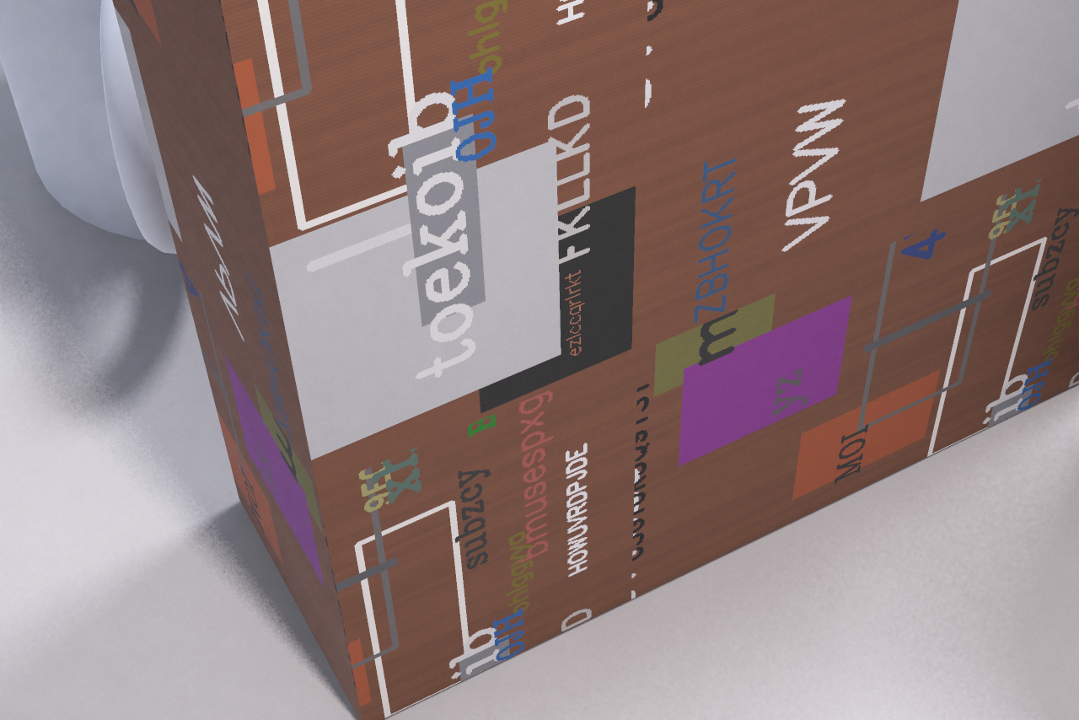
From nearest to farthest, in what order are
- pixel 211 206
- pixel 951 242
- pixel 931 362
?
pixel 211 206 < pixel 951 242 < pixel 931 362

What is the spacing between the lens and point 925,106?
24.0 centimetres

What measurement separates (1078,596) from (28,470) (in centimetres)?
19.0

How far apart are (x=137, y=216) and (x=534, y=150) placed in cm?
11.8

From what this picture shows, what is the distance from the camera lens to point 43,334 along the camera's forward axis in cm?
33.8

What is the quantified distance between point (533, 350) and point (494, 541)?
0.130 ft

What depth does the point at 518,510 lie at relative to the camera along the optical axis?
256mm

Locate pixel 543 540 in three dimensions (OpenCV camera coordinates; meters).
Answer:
(0.001, 0.028, 0.265)

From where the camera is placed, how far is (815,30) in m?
0.218

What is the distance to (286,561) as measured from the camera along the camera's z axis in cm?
28.3

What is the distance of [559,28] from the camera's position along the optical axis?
19.5 centimetres

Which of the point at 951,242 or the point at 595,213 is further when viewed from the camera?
the point at 951,242

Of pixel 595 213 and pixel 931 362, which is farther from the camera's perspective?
pixel 931 362

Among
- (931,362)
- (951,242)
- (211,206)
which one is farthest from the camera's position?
(931,362)

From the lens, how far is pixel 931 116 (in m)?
0.242

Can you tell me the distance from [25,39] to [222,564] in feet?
0.361

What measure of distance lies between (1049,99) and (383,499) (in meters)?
0.115

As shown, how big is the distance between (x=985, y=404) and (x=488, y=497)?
0.107 metres

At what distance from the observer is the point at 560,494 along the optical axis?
25.9 centimetres

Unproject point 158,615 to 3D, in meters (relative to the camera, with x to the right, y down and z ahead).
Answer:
(-0.066, 0.044, 0.292)

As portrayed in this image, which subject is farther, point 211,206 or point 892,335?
point 892,335

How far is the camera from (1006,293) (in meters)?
0.286

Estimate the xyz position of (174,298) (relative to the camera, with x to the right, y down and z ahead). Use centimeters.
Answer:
(-7.4, -1.2, 34.4)
